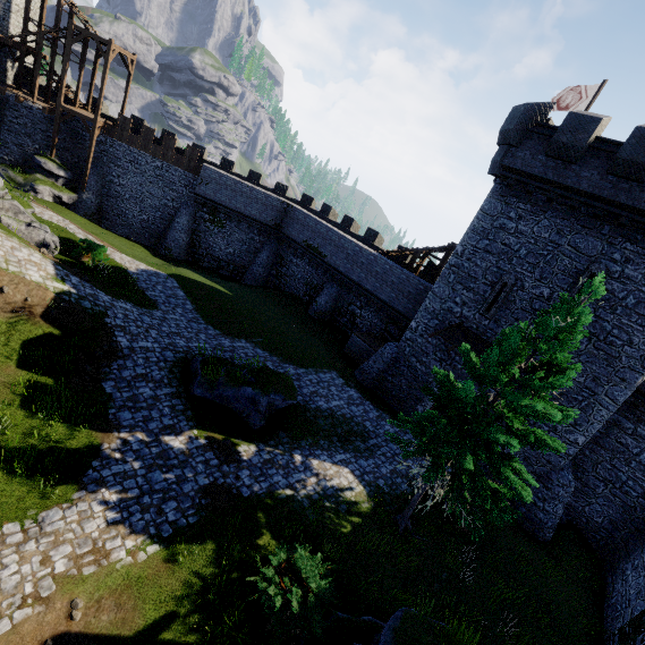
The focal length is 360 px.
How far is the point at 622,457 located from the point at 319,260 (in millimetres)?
22446

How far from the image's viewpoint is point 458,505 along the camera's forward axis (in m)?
11.9

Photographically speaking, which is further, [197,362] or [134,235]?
[134,235]

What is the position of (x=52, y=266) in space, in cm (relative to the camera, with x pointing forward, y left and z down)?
(1523, 1176, -243)

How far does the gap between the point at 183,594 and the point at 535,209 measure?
2041cm

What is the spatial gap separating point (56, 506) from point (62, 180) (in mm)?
30873

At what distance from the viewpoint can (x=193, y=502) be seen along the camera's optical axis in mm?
11127

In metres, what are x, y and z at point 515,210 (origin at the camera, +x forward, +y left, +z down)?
(18.36, -9.53, -5.60)

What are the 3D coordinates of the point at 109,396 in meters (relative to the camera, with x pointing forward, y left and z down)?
(13.13, 7.90, 2.71)

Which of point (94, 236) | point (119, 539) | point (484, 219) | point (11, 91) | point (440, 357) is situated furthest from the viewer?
point (11, 91)

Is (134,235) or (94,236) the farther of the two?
(134,235)

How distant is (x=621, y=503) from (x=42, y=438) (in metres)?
24.9

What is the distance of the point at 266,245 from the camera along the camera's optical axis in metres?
33.5

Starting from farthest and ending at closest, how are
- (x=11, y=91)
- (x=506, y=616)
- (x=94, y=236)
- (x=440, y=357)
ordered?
(x=11, y=91)
(x=94, y=236)
(x=440, y=357)
(x=506, y=616)

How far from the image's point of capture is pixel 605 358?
16.4 meters

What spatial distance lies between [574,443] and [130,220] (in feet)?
120

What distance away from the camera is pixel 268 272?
34.2 meters

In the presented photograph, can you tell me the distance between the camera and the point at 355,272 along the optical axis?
92.0ft

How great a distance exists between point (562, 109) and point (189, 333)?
25591 millimetres

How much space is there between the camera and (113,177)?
31458 mm

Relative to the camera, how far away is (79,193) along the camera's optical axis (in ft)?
101

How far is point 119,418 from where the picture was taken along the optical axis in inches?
494

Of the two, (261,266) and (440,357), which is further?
(261,266)
